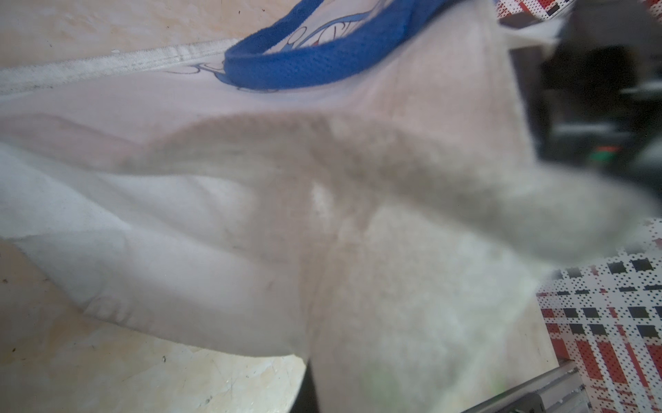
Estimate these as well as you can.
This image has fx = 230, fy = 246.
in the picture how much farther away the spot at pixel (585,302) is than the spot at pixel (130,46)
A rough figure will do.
10 in
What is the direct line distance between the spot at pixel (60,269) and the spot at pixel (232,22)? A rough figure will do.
14 in
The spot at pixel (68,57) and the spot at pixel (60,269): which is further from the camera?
the spot at pixel (68,57)
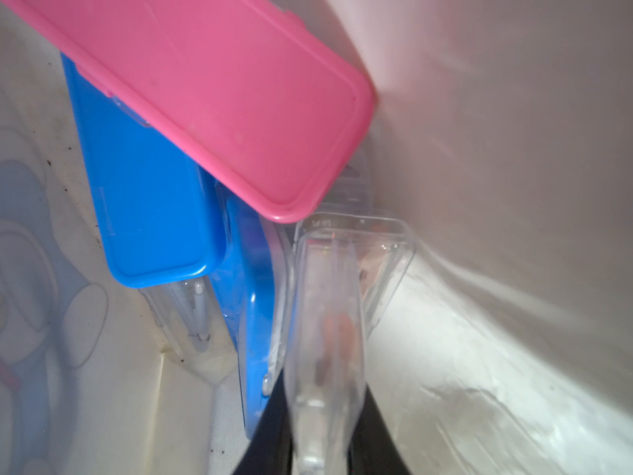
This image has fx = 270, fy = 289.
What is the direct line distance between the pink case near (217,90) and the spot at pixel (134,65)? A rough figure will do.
1 in
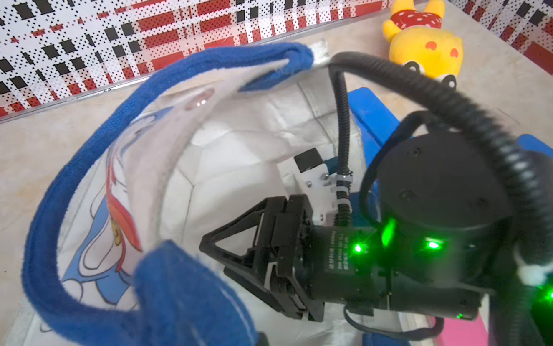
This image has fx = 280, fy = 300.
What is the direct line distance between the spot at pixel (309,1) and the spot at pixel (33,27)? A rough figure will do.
21 in
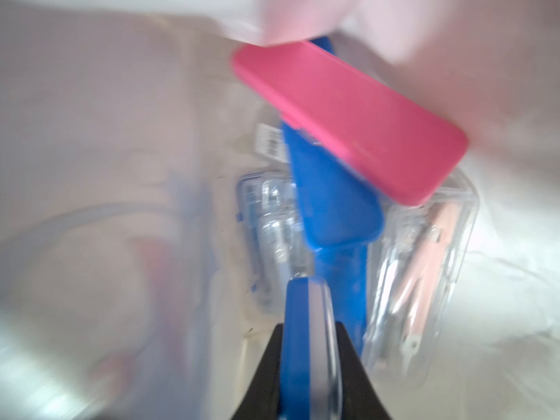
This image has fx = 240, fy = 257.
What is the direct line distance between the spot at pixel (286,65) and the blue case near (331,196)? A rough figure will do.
3 in
